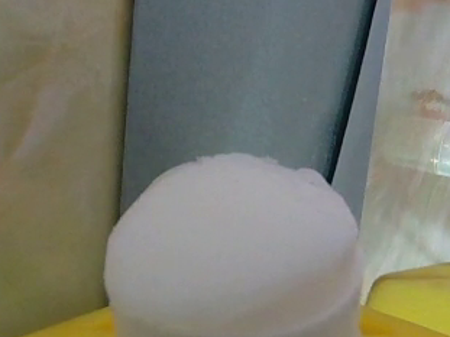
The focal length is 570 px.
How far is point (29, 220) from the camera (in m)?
0.076
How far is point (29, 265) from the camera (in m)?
0.078
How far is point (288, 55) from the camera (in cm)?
12.7
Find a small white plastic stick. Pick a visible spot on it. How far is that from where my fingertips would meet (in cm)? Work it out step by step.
Where the fingertips would meet: pixel (239, 290), depth ≈ 9.5 cm
Small white plastic stick: pixel (233, 272), depth ≈ 5.1 cm
Ahead = object depth - fingertip depth = 5.1 - 9.5 = -4.4 cm
Right of the fingertips ≈ -0.1 cm
Down from the fingertips ≈ -1.5 cm
Straight-line distance = √(ahead² + right² + down²) = √((-4.4)² + (-0.1)² + (-1.5)²) = 4.6 cm
